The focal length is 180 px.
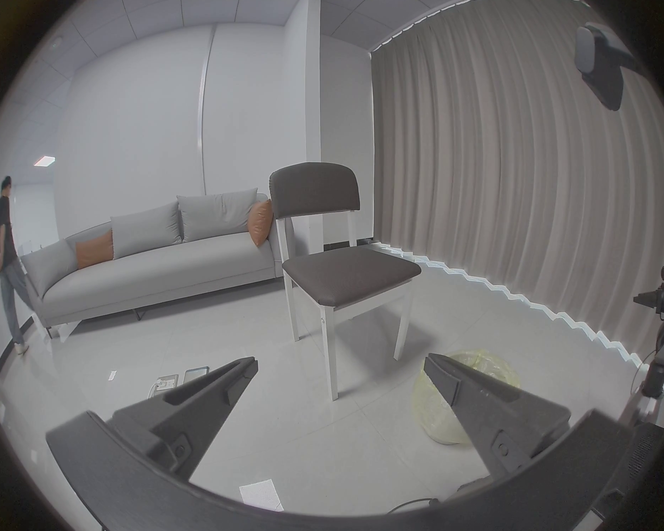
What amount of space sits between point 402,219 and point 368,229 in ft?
1.83

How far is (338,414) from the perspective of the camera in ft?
1.69

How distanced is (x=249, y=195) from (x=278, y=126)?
74.3 cm

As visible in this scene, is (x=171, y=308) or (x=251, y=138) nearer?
(x=171, y=308)

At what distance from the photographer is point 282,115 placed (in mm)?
1404

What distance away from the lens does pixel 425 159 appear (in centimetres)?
158.8

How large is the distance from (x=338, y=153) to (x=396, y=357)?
2.14 m

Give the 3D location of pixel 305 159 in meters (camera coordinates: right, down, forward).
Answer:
(-0.192, -0.756, 1.193)

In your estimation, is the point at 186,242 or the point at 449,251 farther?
the point at 449,251

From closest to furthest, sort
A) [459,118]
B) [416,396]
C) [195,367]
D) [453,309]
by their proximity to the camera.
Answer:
[416,396] < [195,367] < [453,309] < [459,118]

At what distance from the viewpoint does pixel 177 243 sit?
128.6 centimetres

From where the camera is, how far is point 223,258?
1083mm

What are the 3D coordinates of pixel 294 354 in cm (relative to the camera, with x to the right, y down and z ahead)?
(-17.5, 41.1, 78.6)

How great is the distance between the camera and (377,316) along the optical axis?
3.423 feet

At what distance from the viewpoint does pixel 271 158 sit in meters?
1.63

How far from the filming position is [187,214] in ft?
4.13

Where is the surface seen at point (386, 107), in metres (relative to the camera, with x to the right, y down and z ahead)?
(0.672, -1.989, 1.804)

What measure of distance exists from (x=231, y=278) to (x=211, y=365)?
0.61m

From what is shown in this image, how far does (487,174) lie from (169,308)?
2710 mm

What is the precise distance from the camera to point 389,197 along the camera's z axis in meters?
2.15

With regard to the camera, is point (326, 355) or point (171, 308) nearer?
point (326, 355)

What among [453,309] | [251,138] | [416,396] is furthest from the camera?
[251,138]

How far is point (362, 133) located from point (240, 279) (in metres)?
2.22
